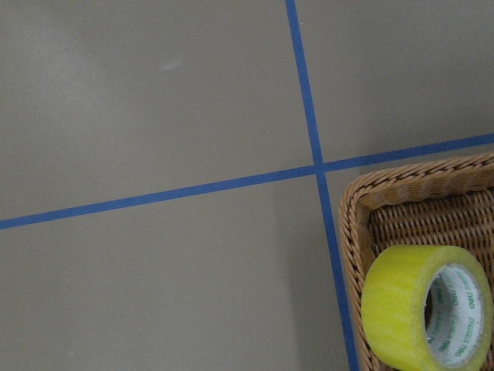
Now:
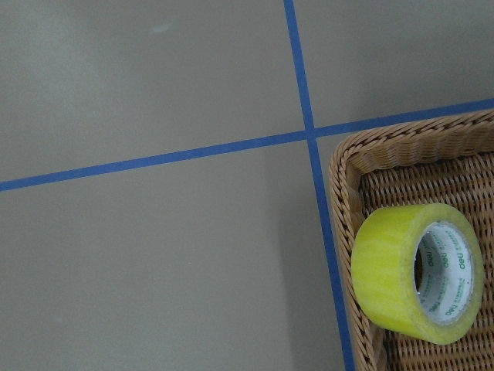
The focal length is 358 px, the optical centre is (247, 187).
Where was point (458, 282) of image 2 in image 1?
[468, 321]
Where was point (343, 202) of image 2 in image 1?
[352, 243]
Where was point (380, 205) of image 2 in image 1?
[390, 241]
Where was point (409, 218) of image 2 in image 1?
[419, 263]
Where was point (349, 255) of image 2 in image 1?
[359, 296]
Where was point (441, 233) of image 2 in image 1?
[450, 273]
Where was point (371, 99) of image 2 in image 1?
[379, 133]
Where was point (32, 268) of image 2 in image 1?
[46, 302]
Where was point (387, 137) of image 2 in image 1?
[397, 178]
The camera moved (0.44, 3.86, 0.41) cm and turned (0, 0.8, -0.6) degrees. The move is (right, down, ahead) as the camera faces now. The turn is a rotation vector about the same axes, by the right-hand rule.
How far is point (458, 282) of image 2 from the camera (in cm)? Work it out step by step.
Match in image 1: (468, 321)
Lens distortion: small
With the camera's turn undone = (468, 321) rotated by (0, -0.8, 0.6) degrees = (460, 322)
Parallax in y = 322 - 282 = 40 px
Pixels from centre = 322 - 187 = 135 px
Depth = (focal length * move down - pixels from centre * move ahead) / parallax = (358 * 3.86 - 135 * 0.41) / 40 = (1381.88 - 55.35) / 40 = 1326.53 / 40 = 33.2 cm
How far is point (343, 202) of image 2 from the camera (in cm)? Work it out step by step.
Match in image 1: (352, 243)
Lens distortion: small
With the camera's turn undone = (352, 243) rotated by (0, -0.8, 0.6) degrees = (346, 244)
Parallax in y = 244 - 202 = 42 px
Pixels from centre = 244 - 187 = 57 px
Depth = (focal length * move down - pixels from centre * move ahead) / parallax = (358 * 3.86 - 57 * 0.41) / 42 = (1381.88 - 23.37) / 42 = 1358.51 / 42 = 32.3 cm
